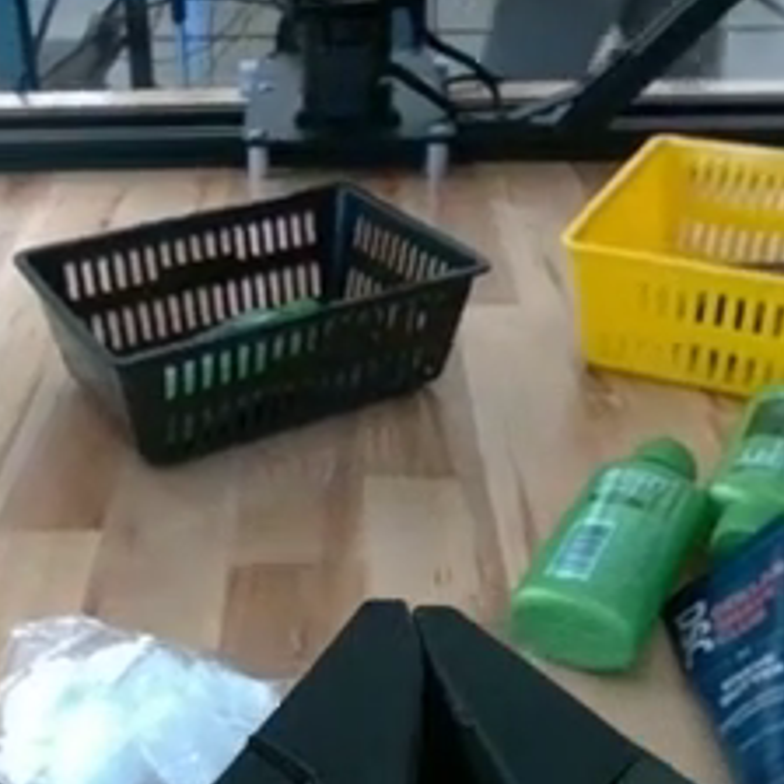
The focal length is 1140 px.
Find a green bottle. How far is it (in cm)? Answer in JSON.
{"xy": [593, 593], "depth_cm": 30.9}
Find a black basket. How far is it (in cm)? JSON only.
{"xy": [313, 260], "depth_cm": 50.6}
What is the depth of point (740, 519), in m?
0.34
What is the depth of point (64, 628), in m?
0.30
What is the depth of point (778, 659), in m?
0.28
